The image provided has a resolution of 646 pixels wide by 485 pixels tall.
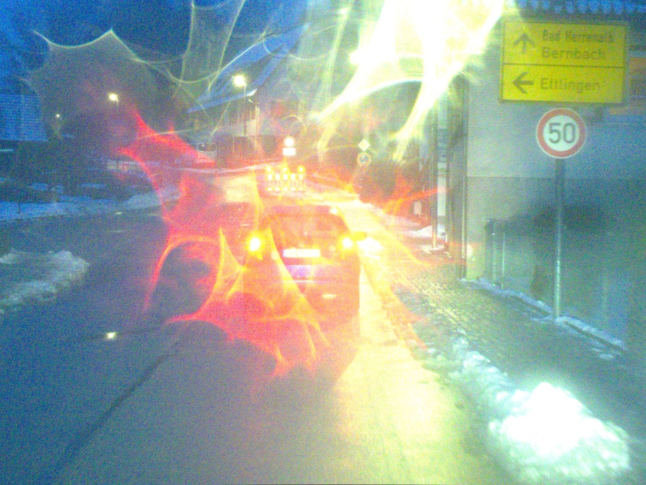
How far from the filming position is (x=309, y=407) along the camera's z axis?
10.7 metres

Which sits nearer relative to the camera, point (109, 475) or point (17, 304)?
point (109, 475)

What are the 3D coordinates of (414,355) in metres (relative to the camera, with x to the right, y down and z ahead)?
(0.94, 1.15, 14.23)

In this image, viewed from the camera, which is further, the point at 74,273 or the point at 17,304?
the point at 74,273

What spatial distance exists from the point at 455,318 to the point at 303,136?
181 feet

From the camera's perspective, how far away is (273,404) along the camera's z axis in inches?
426

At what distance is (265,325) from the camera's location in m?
18.9

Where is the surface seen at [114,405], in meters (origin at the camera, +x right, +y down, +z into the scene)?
(-1.58, 1.22, 10.45)

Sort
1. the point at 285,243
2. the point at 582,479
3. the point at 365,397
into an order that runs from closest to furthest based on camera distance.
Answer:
the point at 582,479 → the point at 365,397 → the point at 285,243

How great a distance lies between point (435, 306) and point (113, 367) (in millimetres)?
6431

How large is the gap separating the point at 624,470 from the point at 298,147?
64.5 meters

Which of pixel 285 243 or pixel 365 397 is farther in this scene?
pixel 285 243

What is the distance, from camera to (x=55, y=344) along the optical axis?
48.9 feet

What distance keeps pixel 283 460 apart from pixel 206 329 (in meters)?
8.92

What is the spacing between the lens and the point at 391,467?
323 inches

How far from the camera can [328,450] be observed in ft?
29.1

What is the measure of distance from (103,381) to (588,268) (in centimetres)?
650

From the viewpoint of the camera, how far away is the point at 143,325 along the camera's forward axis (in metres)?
17.8

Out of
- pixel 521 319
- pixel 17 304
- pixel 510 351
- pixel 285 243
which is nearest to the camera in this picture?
pixel 510 351

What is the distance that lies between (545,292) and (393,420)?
913 cm

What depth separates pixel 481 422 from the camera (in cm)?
986

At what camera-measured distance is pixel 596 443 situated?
7744 mm

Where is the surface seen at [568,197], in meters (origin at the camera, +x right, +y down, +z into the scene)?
(2.90, -0.52, 16.31)
